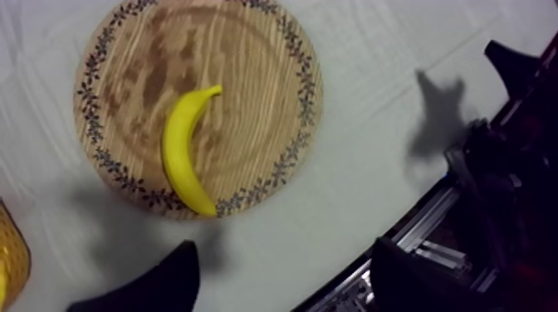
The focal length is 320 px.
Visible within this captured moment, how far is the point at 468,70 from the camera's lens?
0.496 m

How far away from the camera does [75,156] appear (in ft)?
1.164

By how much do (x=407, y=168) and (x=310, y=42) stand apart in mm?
231

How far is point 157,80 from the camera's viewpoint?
0.381m

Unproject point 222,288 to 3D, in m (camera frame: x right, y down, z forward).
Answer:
(-0.072, 0.168, 0.390)

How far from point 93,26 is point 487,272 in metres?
0.761

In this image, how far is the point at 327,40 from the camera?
17.07 inches

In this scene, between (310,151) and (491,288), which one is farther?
(491,288)

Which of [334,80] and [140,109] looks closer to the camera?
[140,109]

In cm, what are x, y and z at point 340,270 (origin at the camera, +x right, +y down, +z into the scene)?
(8.5, 15.5, 42.3)

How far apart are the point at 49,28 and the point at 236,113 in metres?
0.306

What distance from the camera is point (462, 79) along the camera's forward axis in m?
0.490

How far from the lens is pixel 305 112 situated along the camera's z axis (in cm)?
41.1

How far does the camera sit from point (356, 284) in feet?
1.351

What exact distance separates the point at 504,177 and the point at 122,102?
1.787ft

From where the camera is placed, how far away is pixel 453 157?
452 millimetres

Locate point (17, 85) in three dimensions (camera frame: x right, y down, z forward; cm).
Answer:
(-36.7, -10.3, 33.1)

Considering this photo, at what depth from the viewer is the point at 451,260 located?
379 mm

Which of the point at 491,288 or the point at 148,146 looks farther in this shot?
the point at 491,288

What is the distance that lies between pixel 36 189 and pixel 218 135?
0.266 meters

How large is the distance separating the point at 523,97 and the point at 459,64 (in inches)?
7.88
